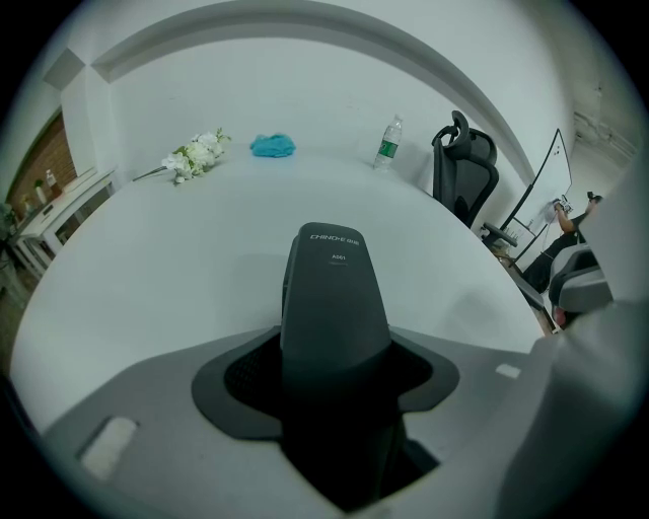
[INFO] the spot at [447, 334] depth estimate (millimeters): 125
[INFO] foreground pick, the spot at [407, 322] vs the spot at [384, 335]: spot at [384, 335]
[INFO] depth separation the spot at [247, 229] to the spot at [408, 202] (millimeters): 176
[INFO] the spot at [447, 334] / the spot at [247, 229] distance (millimeters): 258
